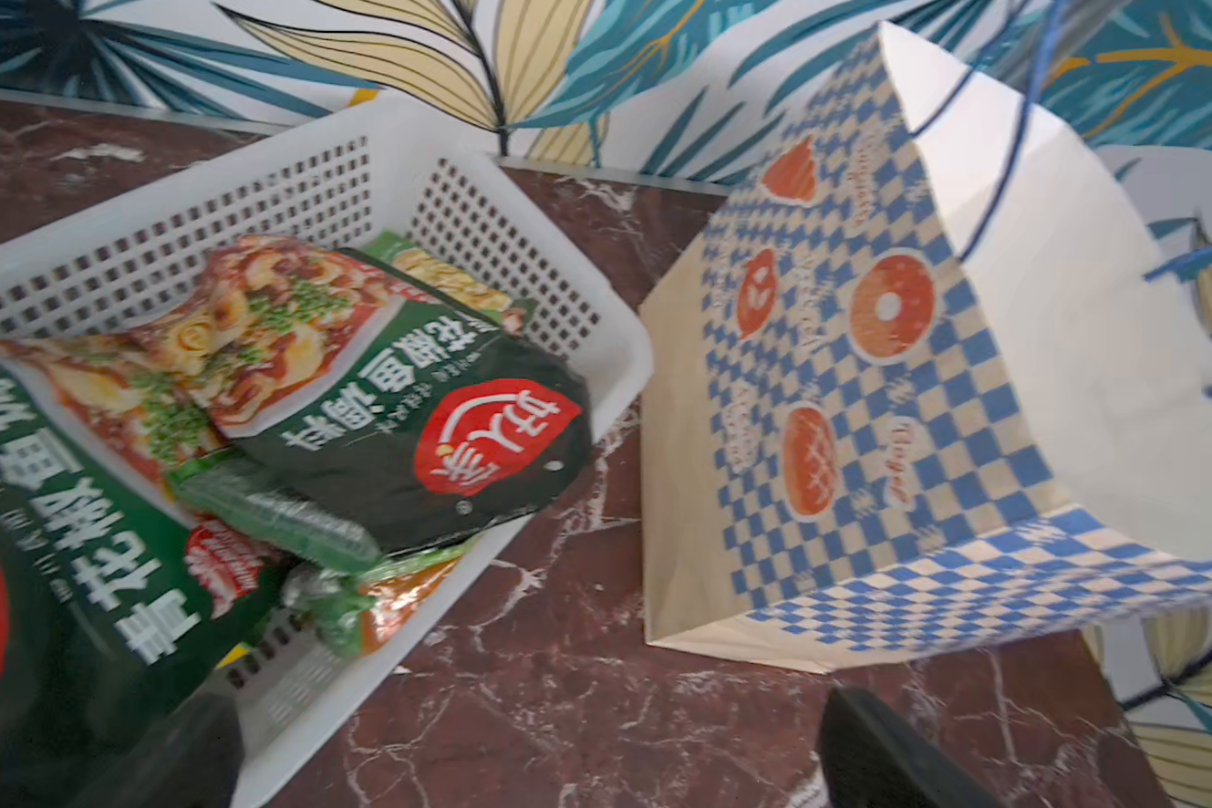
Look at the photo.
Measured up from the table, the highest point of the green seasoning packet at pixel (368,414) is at 147 millimeters.
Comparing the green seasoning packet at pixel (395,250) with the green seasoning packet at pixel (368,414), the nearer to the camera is the green seasoning packet at pixel (368,414).
